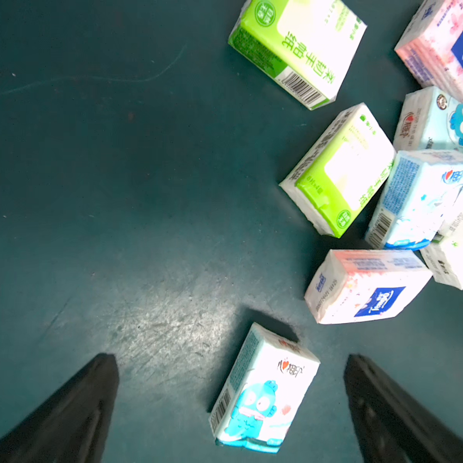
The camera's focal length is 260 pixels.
The gripper is, relative to the green packet at x=299, y=37 in this image, on the left.
To line up with the gripper, the light blue cartoon packet at x=273, y=372 must be moved to the left in this image.
Vertical direction in the photo, the green packet at x=299, y=37 to the light blue cartoon packet at x=273, y=372: down.
